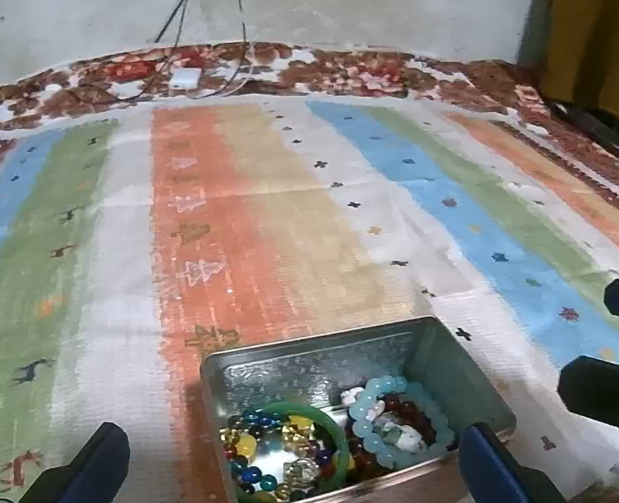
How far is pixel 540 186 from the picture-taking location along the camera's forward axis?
65.5 centimetres

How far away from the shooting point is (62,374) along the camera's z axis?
24.3 cm

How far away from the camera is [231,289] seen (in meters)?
0.344

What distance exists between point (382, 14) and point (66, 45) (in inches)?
36.56

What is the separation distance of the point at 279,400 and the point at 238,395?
0.028m

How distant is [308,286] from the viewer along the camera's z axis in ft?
1.175

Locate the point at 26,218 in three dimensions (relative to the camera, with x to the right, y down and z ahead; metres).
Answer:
(-0.345, -0.054, 0.419)

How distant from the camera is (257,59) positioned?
3.331 feet

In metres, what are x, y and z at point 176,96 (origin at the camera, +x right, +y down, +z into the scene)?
(-0.291, -0.356, 0.843)

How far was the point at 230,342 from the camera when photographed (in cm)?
29.6

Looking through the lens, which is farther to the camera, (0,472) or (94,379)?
(94,379)

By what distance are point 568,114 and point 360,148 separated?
0.920 meters

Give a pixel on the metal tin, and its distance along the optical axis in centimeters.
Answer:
[286, 372], 22.1 centimeters

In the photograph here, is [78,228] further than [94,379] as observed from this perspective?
Yes

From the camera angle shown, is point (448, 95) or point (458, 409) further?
point (448, 95)

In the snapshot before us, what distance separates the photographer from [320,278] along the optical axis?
36.8 centimetres

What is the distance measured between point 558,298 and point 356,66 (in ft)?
2.989

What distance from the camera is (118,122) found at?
27.59 inches
